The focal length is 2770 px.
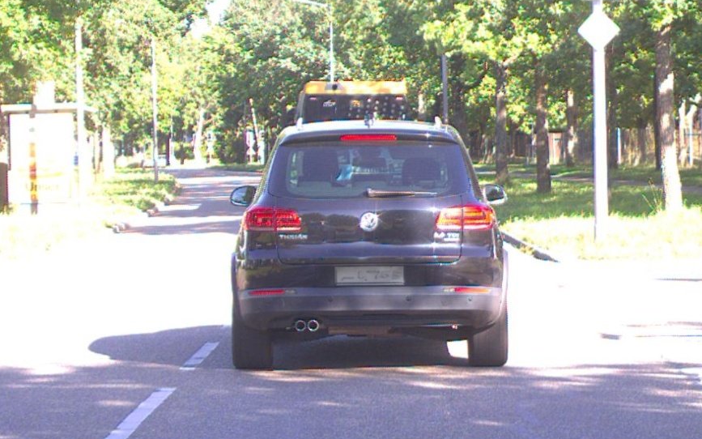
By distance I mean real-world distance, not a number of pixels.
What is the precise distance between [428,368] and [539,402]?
2.28 metres

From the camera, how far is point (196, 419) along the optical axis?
1539 cm

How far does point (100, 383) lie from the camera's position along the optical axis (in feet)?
59.3

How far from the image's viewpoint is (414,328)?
17.3 metres

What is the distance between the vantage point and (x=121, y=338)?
879 inches

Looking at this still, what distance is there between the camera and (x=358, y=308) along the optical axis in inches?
682

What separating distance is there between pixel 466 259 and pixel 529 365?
102cm

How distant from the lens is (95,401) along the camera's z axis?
16.8 metres

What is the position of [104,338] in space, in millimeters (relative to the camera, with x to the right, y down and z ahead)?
(-2004, 956, 22692)

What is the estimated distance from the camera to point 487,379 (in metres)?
17.7

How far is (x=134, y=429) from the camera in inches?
583

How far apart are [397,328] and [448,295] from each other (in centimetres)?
38

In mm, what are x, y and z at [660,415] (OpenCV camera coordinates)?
(1711, 1075, 15308)

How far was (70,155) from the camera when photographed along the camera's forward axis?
194ft

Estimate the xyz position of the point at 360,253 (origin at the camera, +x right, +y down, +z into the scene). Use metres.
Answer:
(0.06, 0.21, 17.29)
